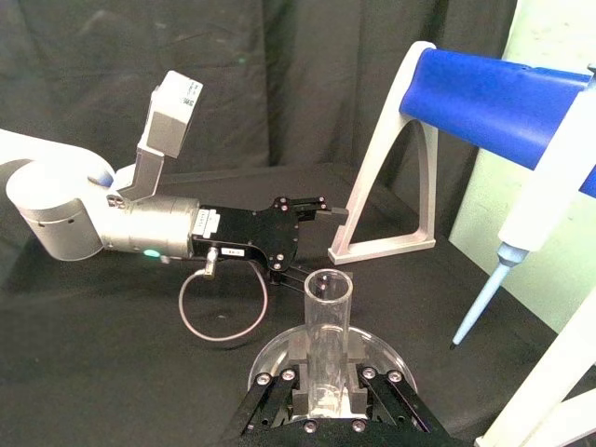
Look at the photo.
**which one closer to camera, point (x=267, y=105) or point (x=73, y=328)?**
Point (x=73, y=328).

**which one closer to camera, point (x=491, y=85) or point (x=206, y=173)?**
Point (x=491, y=85).

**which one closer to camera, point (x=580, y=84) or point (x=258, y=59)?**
Point (x=580, y=84).

